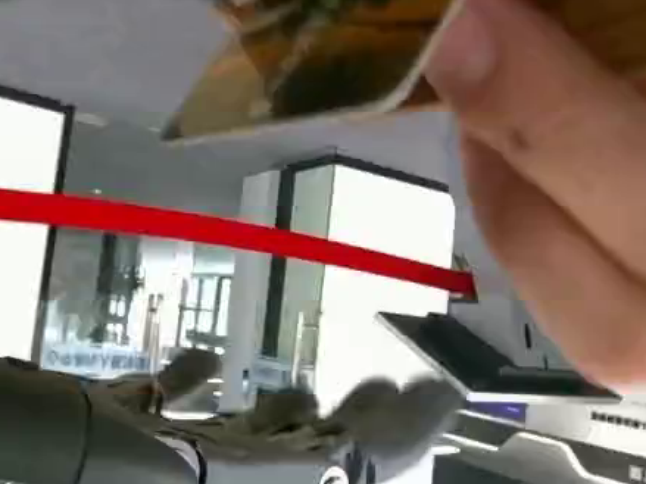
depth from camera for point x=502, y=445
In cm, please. Maybe 851.9 centimeters.
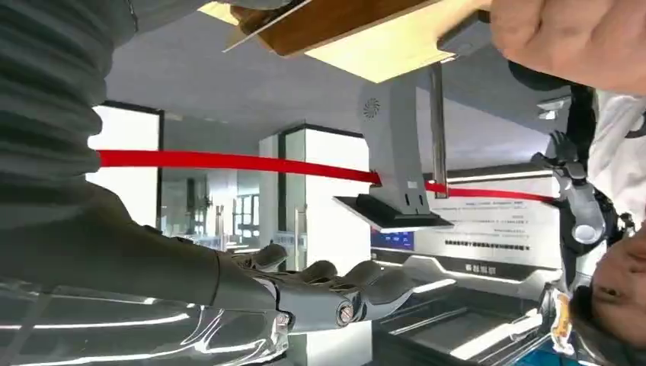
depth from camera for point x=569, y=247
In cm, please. Maybe 155.7 centimeters.
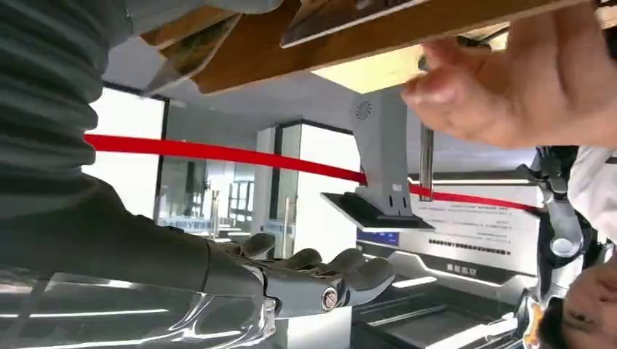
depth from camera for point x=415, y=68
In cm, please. Maybe 45.5 centimeters.
